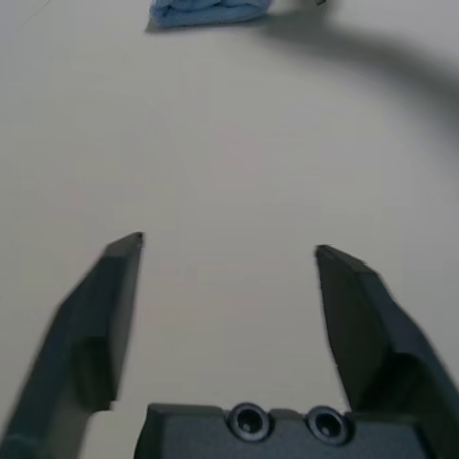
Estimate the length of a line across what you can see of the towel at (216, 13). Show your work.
Actual size ~ 14.1 cm
Edges: (150, 13), (263, 13)
Size in the image = 263 - 150 = 113 px
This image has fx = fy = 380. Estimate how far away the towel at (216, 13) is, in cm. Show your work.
Depth = focal length * actual size / size in the image = 380 * 14.1 / 113 = 47.4 cm
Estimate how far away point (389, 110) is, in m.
0.32
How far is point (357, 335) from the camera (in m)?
0.10
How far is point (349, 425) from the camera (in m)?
0.07
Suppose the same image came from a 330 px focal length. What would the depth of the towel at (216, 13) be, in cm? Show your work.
Depth = focal length * actual size / size in the image = 330 * 14.1 / 113 = 41.2 cm
